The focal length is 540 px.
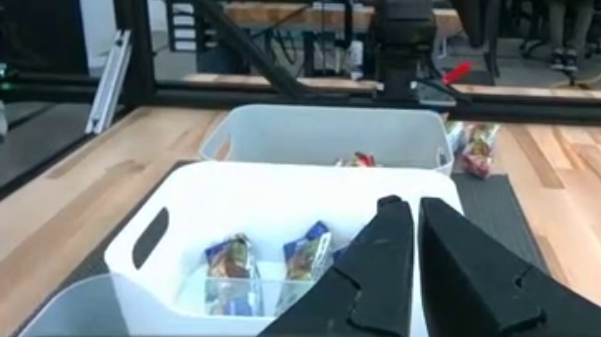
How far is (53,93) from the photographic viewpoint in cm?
82.0

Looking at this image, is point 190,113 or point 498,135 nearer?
point 498,135

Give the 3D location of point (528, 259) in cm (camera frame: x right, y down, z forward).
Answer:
(18.2, 7.3, 41.5)

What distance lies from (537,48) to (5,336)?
4453 mm

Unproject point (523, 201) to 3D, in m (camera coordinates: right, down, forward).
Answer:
(0.217, 0.033, 0.503)

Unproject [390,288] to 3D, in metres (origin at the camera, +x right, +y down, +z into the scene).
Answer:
(0.012, 0.015, 0.069)

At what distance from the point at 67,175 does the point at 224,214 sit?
251 millimetres

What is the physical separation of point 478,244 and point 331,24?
61.45 inches

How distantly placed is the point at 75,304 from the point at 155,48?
605 millimetres

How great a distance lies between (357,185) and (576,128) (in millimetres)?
447

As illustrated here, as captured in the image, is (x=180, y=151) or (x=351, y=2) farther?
(x=351, y=2)

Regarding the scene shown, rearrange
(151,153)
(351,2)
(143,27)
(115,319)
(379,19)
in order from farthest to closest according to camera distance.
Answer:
(351,2), (143,27), (379,19), (151,153), (115,319)

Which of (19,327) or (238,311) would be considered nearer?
(238,311)

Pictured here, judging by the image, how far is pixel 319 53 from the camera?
1625 millimetres

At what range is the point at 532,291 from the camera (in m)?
0.07

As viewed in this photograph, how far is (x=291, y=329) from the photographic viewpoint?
0.06 metres

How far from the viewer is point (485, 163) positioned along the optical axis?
1.798 feet

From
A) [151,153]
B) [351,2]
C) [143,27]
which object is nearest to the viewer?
[151,153]

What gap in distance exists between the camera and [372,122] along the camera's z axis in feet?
1.68

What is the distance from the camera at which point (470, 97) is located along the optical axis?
29.55 inches

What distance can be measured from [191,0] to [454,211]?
2.272ft

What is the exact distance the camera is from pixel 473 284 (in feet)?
0.23

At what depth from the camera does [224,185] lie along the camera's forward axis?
40.2cm
